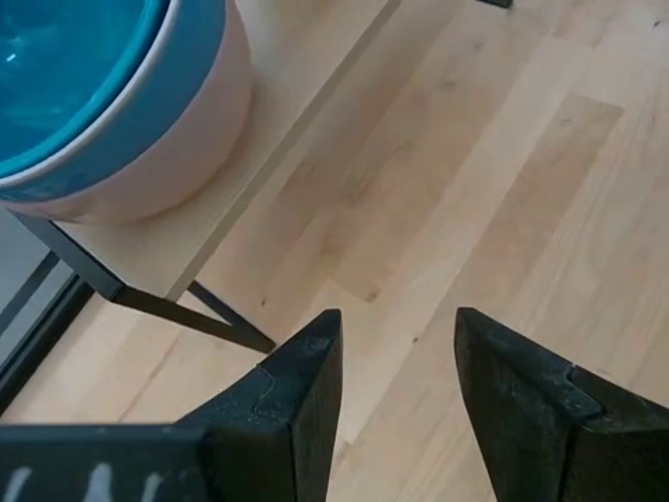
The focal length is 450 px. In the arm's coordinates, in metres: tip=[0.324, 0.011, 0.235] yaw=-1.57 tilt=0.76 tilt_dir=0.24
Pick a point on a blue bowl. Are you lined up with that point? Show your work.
Blue bowl: pixel (27, 63)
Going straight down, the gripper lands at: (452, 405)
Offset right in the picture ≈ -0.197 m
Offset up in the picture ≈ 0.158 m
Picture right, in the arm's axes = (cos(yaw), sin(yaw)) = (cos(-1.57), sin(-1.57)) = (0.001, -1.000)
Picture up, in the arm's axes = (-sin(yaw), cos(yaw)) = (1.000, 0.001)
Move = offset right × picture right + offset up × picture up = -0.197 × (0.001, -1.000) + 0.158 × (1.000, 0.001) = (0.158, 0.197) m
Goal = tip + move = (0.324, 0.011) + (0.158, 0.197) = (0.482, 0.208) m
Distance to move = √(0.158² + 0.197²) = 0.253 m
Lined up (within 0.02 m)? 0.253 ≥ 0.02, so no
